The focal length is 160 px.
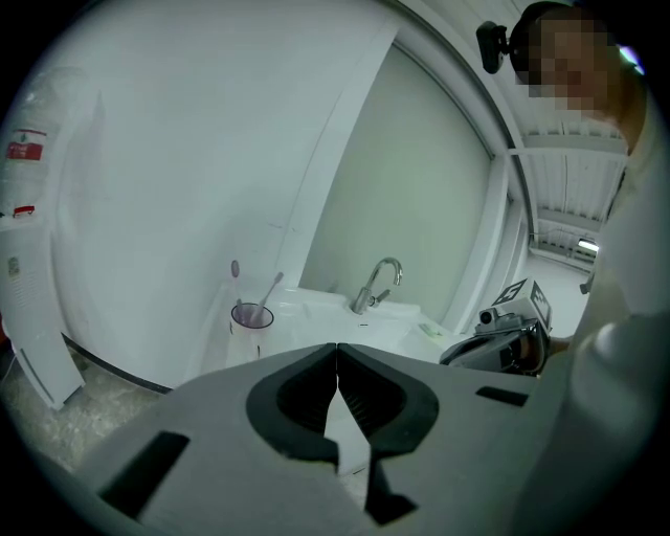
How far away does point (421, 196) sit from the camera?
862mm

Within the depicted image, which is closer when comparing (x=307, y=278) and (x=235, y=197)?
(x=235, y=197)

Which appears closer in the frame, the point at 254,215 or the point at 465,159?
the point at 254,215

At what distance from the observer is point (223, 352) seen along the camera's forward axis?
24.1 centimetres

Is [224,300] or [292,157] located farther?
[292,157]

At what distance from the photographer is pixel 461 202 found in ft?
3.449

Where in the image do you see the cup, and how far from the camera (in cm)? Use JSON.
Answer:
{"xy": [251, 320], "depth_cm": 25.8}

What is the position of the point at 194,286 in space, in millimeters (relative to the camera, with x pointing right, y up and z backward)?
(-477, -65, -423)

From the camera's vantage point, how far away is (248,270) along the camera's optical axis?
48.1cm

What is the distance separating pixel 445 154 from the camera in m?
0.864

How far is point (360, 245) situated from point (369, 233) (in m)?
0.075

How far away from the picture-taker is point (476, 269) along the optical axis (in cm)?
124.4

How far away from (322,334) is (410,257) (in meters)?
0.756

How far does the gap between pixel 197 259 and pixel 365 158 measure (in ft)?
2.679

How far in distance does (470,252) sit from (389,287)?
1.109 meters

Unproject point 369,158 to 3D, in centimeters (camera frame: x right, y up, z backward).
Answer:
(15.9, 53.2, -67.9)

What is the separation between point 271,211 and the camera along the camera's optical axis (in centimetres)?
46.2

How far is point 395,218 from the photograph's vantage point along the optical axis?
0.826 meters
